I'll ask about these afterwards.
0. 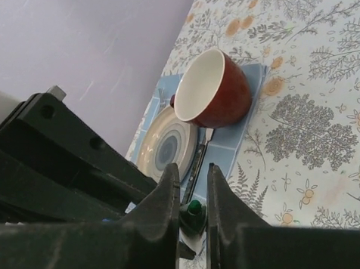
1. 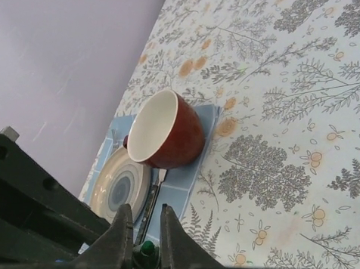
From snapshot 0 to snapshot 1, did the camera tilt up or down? Up
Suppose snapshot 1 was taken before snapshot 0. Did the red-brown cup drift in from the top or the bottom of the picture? The bottom
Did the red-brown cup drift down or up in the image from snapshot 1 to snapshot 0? Up
